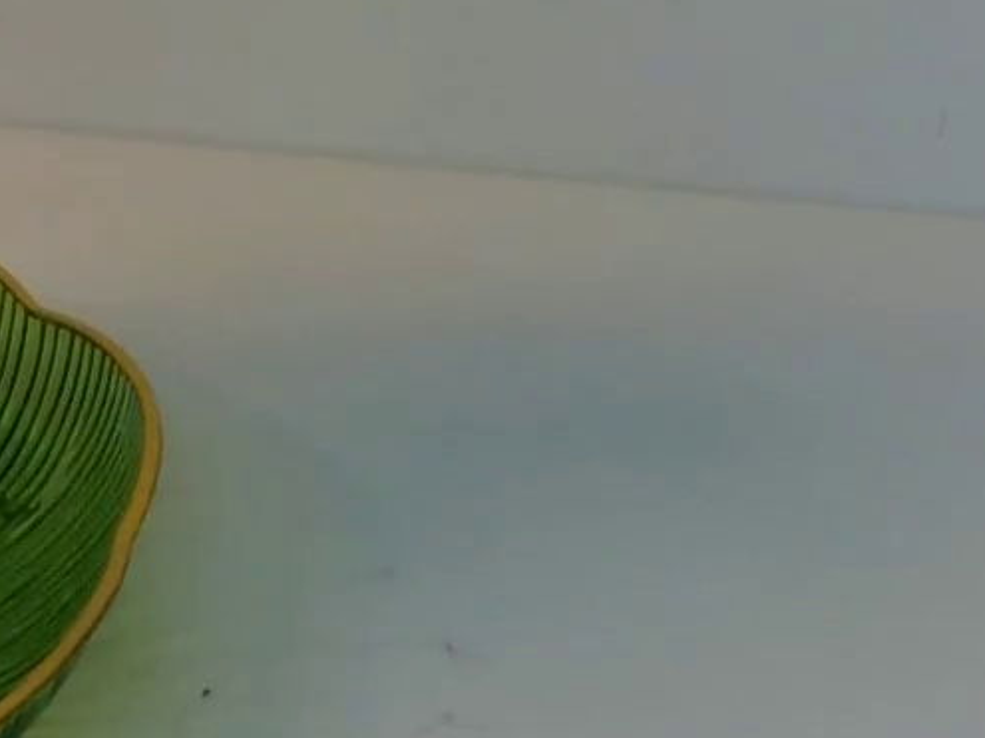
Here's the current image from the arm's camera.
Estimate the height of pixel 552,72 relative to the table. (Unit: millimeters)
It's 35 millimetres up.

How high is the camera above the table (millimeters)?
The camera is at 241 millimetres.

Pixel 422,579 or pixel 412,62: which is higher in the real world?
It's pixel 412,62.

